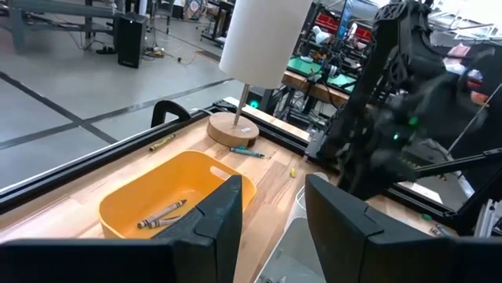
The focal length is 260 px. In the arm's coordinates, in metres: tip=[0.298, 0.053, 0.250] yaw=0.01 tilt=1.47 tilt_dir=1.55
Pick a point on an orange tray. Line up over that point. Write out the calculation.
Orange tray: pixel (157, 200)
Spot straight below the gripper: below the image
Error right in the image ≈ -0.097 m
Error up in the image ≈ 0.232 m
Image right, in the arm's axes = (cos(yaw), sin(yaw)) = (cos(0.01), sin(0.01)) = (1.000, 0.010)
Image up, in the arm's axes = (-sin(yaw), cos(yaw)) = (-0.010, 1.000)
Move = error right × image right + error up × image up = -0.097 × (1.000, 0.010) + 0.232 × (-0.010, 1.000) = (-0.099, 0.231) m
Target = tip + move = (0.298, 0.053) + (-0.099, 0.231) = (0.199, 0.284) m
Distance to move = √((-0.099)² + 0.231²) = 0.251 m
Already lined up (within 0.02 m)? 0.251 ≥ 0.02, so no
